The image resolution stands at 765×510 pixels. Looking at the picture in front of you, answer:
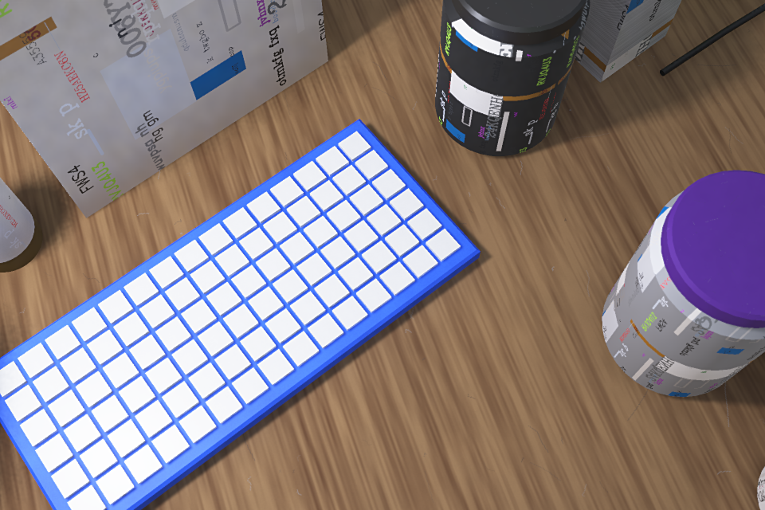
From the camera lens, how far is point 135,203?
0.59 metres

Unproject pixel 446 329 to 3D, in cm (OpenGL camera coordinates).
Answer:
(4.1, -4.8, -55.6)

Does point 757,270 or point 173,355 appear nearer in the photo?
point 757,270

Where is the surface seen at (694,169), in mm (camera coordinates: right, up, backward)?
(217, 60, -601)

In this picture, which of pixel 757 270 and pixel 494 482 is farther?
pixel 494 482

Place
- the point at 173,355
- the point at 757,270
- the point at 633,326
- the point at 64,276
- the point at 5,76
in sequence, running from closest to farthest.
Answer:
1. the point at 757,270
2. the point at 5,76
3. the point at 633,326
4. the point at 173,355
5. the point at 64,276

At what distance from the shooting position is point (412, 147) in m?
0.61

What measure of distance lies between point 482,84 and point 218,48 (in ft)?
0.55

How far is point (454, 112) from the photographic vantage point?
57.7cm

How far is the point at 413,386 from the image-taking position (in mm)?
541

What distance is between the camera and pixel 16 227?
54.7 centimetres

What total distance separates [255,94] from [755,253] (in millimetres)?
349

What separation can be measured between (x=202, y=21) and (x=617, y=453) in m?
0.36

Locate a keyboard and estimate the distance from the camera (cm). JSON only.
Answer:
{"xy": [225, 325], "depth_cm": 54.4}

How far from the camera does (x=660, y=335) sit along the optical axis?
1.538 ft

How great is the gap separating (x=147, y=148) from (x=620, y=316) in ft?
1.06

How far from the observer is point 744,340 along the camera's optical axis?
1.412 feet

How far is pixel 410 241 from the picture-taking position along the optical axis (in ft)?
1.85
